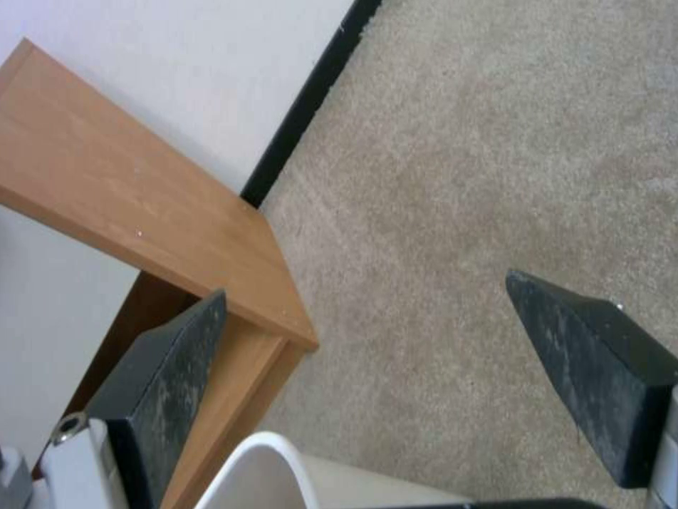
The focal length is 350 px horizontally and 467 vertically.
> Order point (x=401, y=155) and point (x=269, y=70) by distance to the camera: which is closest?
Point (x=401, y=155)
> Order point (x=227, y=217) and point (x=79, y=98) by distance to the camera: which is closest?
Point (x=79, y=98)
> Order point (x=109, y=45) and point (x=548, y=19) by distance to the camera: which is closest?
Point (x=548, y=19)
> Estimate the distance that separates point (x=79, y=98) and point (x=227, y=217).
0.241 metres
